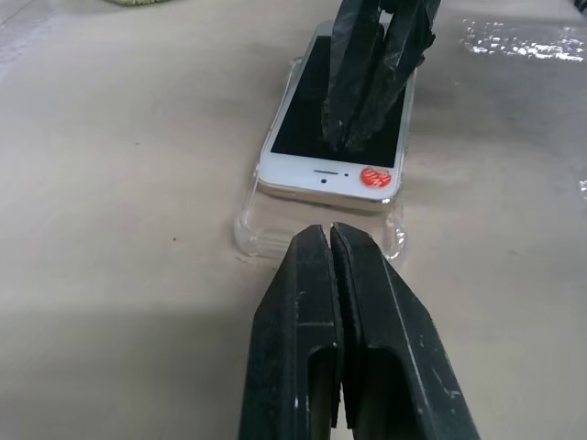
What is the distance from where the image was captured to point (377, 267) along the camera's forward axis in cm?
7.2

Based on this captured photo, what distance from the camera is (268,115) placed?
0.562 feet

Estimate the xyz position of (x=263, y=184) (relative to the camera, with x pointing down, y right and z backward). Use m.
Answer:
(-0.013, -0.012, -0.137)

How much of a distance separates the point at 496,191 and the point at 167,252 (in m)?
0.127

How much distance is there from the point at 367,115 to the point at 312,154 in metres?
0.025

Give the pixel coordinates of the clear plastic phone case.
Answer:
[275, 226]

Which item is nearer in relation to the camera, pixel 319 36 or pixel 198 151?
pixel 198 151

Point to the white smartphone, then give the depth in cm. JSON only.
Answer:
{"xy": [323, 173], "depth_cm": 13.5}

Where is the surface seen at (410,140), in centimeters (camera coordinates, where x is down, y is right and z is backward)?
(-3.6, 5.2, -16.3)

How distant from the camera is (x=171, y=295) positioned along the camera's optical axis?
0.114m

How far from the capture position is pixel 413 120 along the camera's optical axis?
0.564ft

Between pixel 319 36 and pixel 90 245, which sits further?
pixel 319 36

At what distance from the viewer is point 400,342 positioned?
5.8 cm

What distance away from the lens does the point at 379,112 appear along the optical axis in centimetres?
13.0

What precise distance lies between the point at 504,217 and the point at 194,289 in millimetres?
114

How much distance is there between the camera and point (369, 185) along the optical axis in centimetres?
13.2

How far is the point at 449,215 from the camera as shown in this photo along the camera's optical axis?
0.136 m

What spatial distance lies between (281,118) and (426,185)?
0.066 meters

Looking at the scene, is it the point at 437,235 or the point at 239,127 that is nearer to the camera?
the point at 437,235
